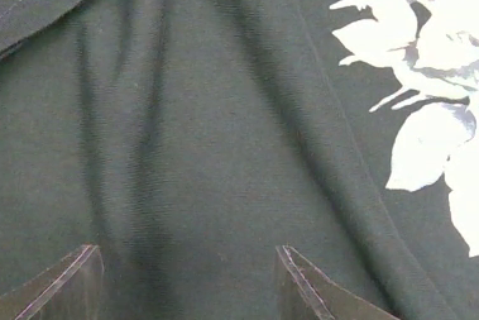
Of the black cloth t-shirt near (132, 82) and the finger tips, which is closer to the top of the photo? the black cloth t-shirt near (132, 82)
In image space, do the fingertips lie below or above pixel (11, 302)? above
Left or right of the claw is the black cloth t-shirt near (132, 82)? left
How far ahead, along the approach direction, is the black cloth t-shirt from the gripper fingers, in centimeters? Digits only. 8.1
